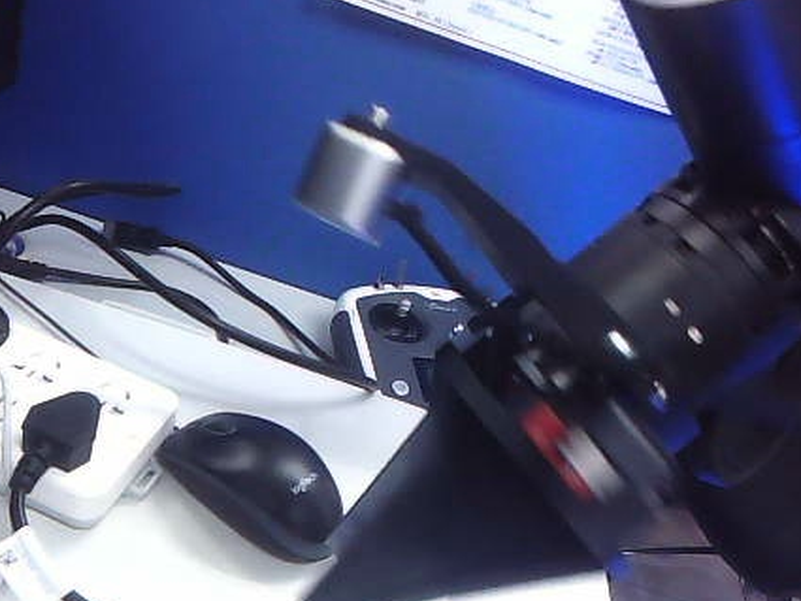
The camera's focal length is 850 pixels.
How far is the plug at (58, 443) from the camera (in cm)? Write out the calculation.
True size ~ 3.2 cm
Opposite edges: (22, 435), (90, 451)
Apparent size = sqrt((90 - 22)**2 + (451 - 435)**2) = 70 px
Depth = focal length * true size / apparent size = 850 * 3.2 / 70 = 38.9 cm
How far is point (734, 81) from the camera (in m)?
0.190
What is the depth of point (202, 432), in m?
0.464
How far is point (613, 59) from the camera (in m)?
0.611
